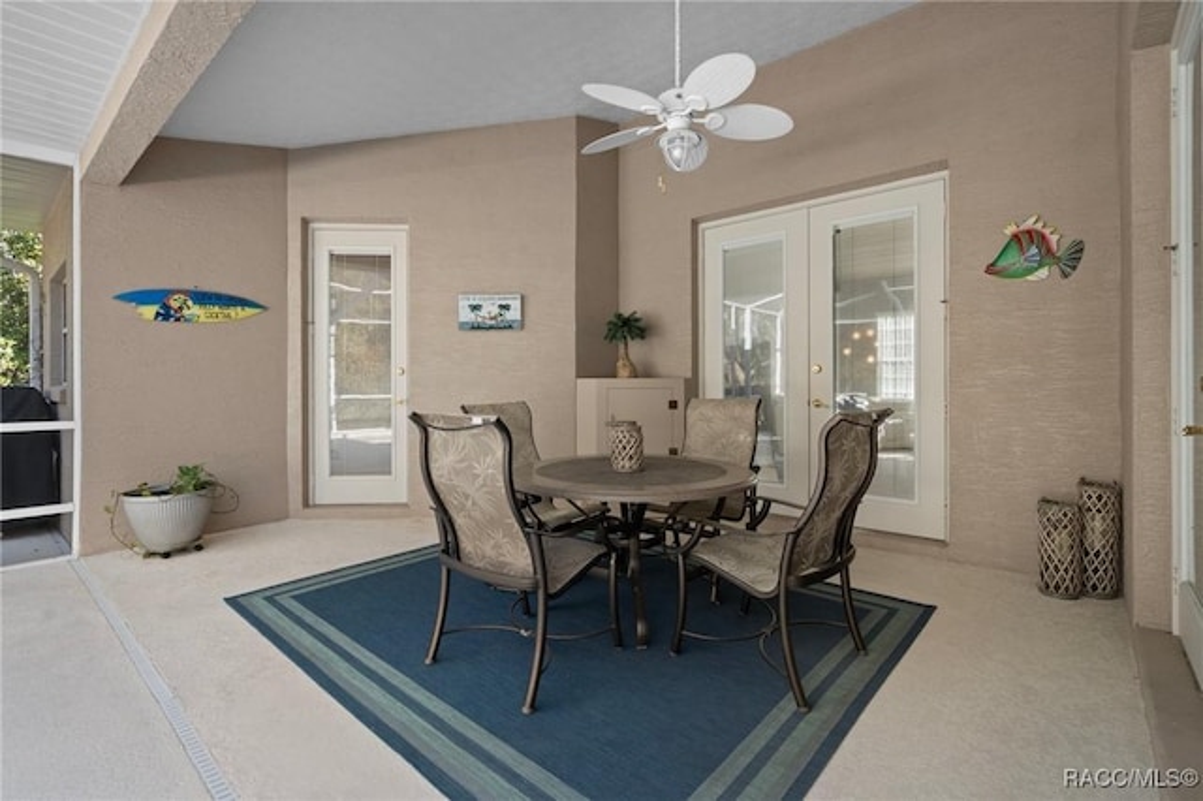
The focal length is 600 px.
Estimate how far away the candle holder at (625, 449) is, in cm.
285.9
